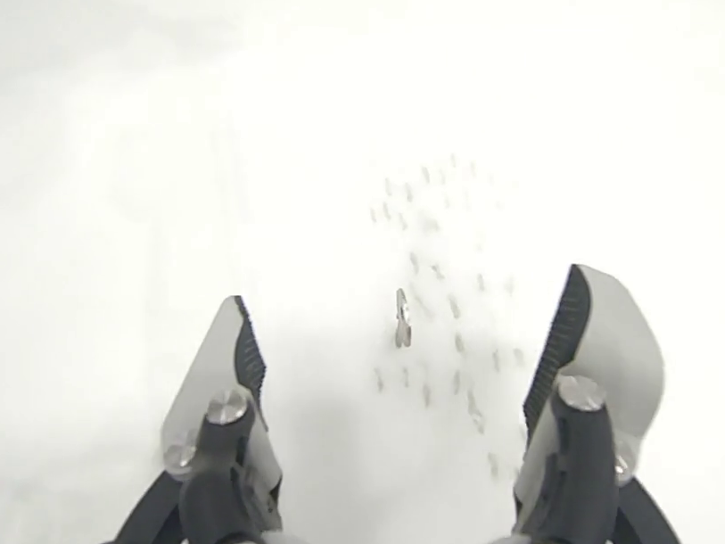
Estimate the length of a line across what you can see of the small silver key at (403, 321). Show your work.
Real size ≈ 2.2 cm
Edge pixels: (403, 291), (403, 347)
Size in pixels = 347 - 291 = 56 px
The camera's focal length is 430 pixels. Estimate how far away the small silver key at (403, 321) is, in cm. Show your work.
Depth = focal length × real size / size in pixels = 430 × 2.2 / 56 = 16.9 cm
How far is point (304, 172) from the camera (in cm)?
18.0
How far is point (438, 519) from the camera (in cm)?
15.0
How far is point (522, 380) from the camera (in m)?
0.17
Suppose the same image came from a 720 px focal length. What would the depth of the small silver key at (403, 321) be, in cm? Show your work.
Depth = focal length × real size / size in pixels = 720 × 2.2 / 56 = 28.3 cm
